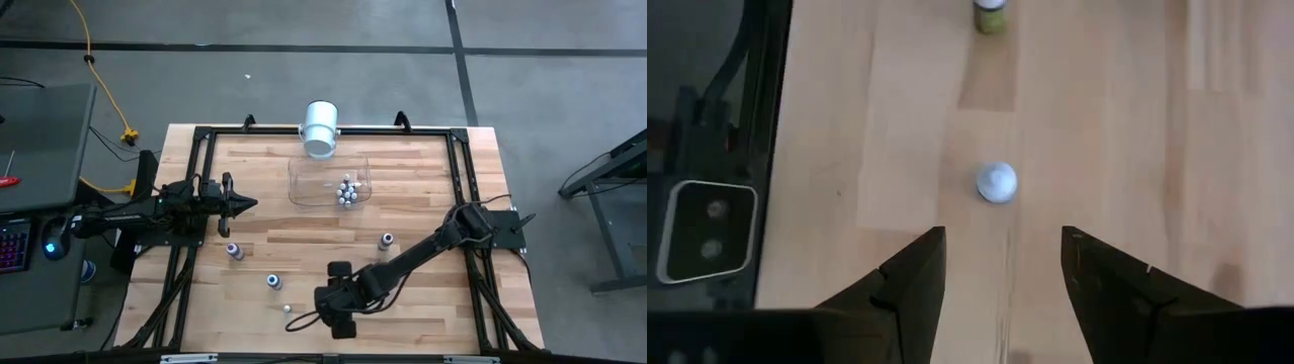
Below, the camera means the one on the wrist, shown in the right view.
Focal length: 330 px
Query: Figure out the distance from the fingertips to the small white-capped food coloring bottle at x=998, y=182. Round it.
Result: 4 cm
